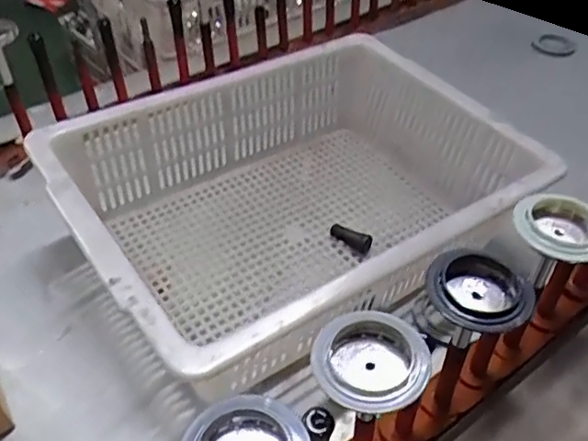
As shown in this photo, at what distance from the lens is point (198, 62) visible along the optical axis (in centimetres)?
100.6

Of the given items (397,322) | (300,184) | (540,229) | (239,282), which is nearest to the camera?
(397,322)

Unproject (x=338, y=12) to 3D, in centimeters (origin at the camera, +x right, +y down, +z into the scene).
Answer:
(8.5, -39.7, 115.1)

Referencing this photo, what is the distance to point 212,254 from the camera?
0.711 m

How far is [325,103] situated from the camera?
85.0cm

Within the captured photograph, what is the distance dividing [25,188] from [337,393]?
1.991ft

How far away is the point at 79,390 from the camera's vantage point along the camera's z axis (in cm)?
61.4

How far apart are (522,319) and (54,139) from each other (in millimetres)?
508

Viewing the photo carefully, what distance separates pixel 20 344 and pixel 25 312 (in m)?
0.043

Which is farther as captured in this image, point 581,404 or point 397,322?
point 581,404

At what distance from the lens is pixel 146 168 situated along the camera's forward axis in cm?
74.3

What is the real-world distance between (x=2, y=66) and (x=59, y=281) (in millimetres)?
293

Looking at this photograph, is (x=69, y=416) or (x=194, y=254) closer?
(x=69, y=416)

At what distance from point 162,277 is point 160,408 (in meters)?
0.147

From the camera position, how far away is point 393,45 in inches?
32.72

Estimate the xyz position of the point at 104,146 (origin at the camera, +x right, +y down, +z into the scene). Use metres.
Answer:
(-0.219, -0.086, 0.698)

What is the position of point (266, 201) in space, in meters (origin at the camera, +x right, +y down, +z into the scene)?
(-0.035, -0.024, 0.781)

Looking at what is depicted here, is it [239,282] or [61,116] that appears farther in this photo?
[61,116]

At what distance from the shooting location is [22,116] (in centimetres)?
84.3

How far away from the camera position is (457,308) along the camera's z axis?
0.450 m

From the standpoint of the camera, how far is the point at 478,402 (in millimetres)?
588

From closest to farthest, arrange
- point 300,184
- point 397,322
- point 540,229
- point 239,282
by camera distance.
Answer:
point 397,322, point 540,229, point 239,282, point 300,184

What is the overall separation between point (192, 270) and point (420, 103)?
409 mm
